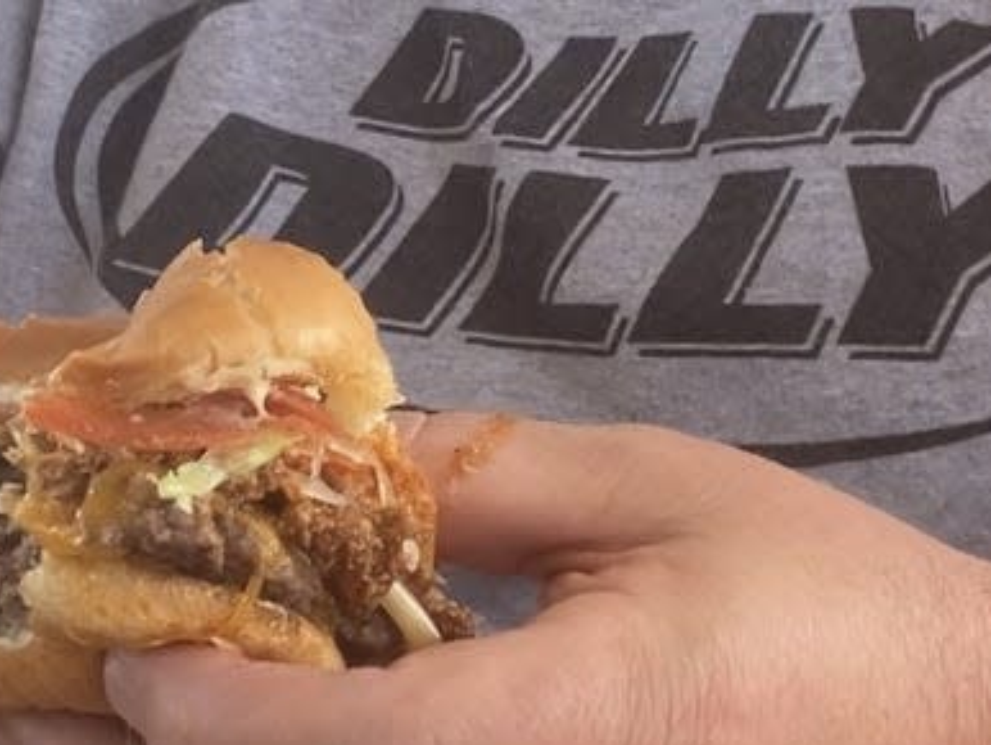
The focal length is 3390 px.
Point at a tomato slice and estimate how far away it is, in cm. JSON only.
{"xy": [178, 420], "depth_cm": 45.5}
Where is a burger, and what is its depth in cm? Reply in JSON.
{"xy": [65, 509], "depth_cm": 45.9}
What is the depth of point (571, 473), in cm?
47.2
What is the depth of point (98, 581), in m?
0.452
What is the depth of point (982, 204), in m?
0.613
